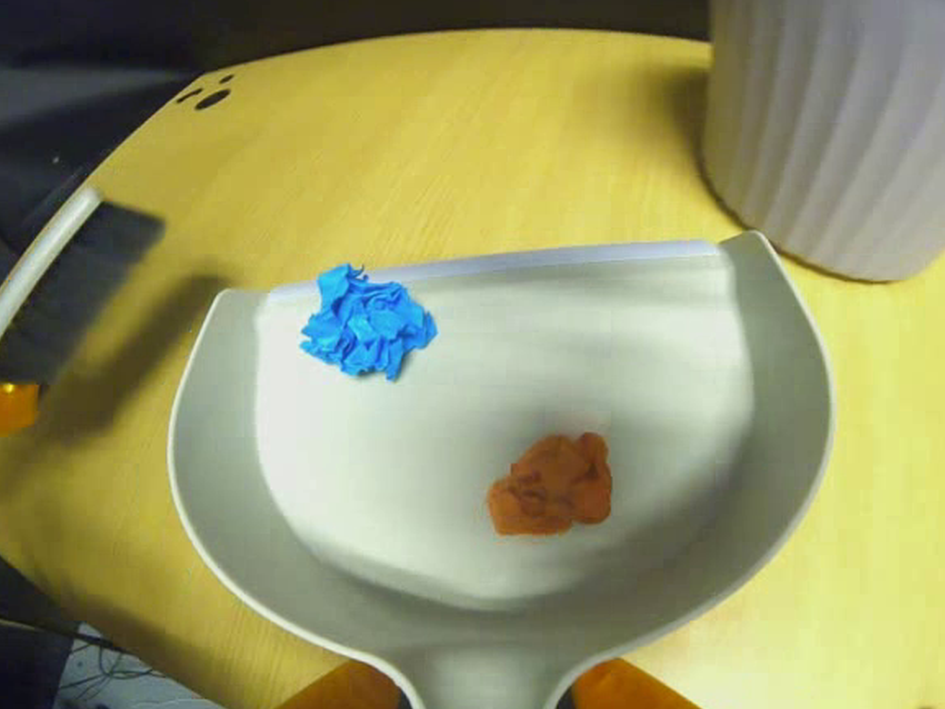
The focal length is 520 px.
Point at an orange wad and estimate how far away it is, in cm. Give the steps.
Location: (552, 483)
Endpoints: (489, 494), (612, 476)
Apparent span = √((612 - 489)² + (494 - 476)²) = 124 px
Actual span ≈ 3.9 cm
Depth = focal length × actual span / apparent span = 520 × 3.9 / 124 = 16.4 cm
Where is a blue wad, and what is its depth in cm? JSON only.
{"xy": [367, 321], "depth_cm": 17.9}
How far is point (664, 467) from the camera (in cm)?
15.6
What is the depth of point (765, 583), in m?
0.153
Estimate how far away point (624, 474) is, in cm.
15.8
